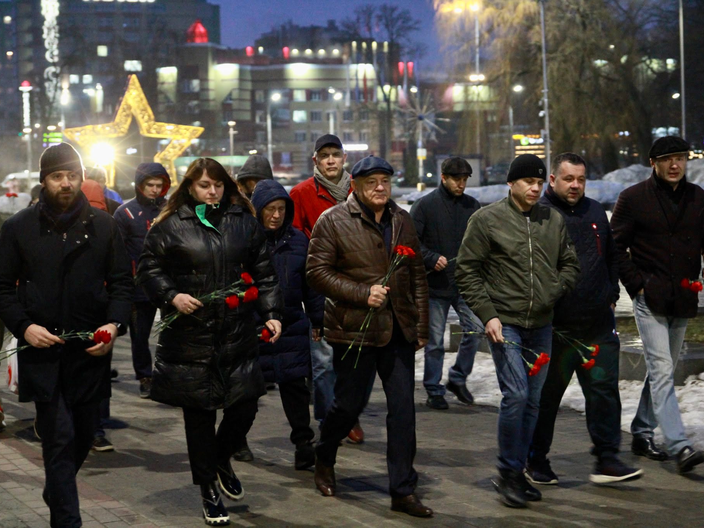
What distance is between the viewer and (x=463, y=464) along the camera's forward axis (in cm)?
712

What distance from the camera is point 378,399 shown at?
9.57 metres

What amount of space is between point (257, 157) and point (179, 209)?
275cm

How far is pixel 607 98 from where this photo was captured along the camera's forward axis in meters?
42.4

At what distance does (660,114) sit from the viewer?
57.3 meters

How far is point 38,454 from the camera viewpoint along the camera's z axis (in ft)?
24.9

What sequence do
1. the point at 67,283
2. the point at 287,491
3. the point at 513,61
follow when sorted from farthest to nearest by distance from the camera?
the point at 513,61 > the point at 287,491 > the point at 67,283

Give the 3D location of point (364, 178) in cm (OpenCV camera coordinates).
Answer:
(7, -46, 612)

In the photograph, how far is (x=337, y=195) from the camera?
8070 mm

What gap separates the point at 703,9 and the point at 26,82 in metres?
42.4

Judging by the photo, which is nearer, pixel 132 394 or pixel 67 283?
pixel 67 283

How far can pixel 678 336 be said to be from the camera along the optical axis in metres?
7.10

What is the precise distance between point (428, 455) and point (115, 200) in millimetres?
6380

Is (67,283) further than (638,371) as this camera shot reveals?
No

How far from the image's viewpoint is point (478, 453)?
7.40 m

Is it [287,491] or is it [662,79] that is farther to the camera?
[662,79]

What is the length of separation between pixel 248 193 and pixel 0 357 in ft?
10.6

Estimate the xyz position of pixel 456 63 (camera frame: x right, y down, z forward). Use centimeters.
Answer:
(405, -776, 4342)

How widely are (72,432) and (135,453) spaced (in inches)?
92.5

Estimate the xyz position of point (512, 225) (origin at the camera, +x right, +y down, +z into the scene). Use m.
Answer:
(0.89, -0.21, 6.20)

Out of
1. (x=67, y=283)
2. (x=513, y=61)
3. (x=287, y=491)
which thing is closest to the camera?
(x=67, y=283)

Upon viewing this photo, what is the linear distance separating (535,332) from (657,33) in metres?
60.2

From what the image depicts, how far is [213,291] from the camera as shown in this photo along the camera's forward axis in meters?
5.68
